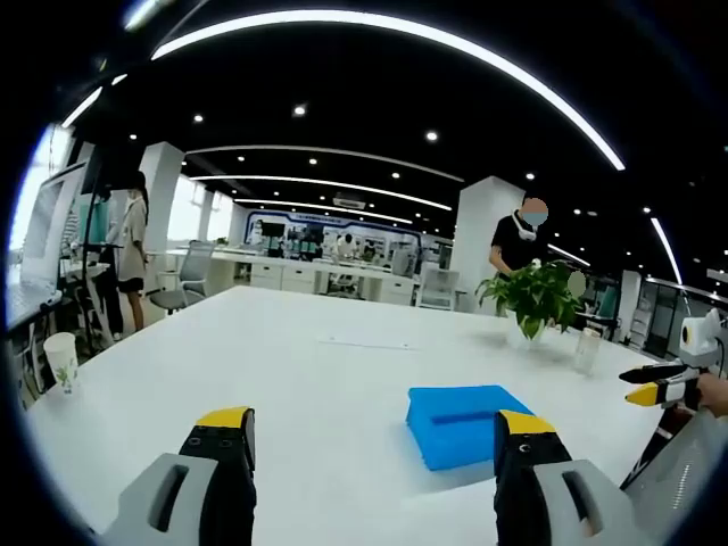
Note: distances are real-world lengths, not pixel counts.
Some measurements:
| range the spot at <408, 415> to the spot at <283, 246> | 5.47 m |
| range the spot at <226, 183> to the spot at <199, 193> | 0.74 m |
| range the spot at <314, 454> to the spot at <218, 189> | 6.66 m |
| range to the spot at <283, 246> | 5.15 m |
